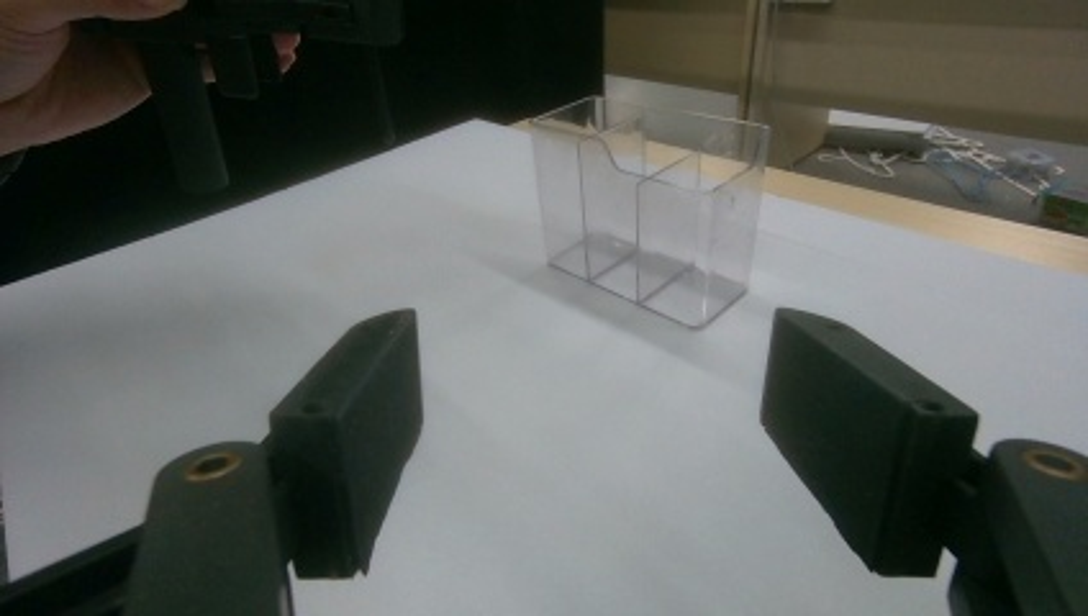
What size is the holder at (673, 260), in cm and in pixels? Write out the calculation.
True size ≈ 13.1 cm
Edges: (541, 195), (756, 230)
Apparent size = sqrt((756 - 541)^2 + (230 - 195)^2) = 218 px
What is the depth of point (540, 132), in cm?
33.2
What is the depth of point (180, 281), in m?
0.42
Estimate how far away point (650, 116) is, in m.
0.34
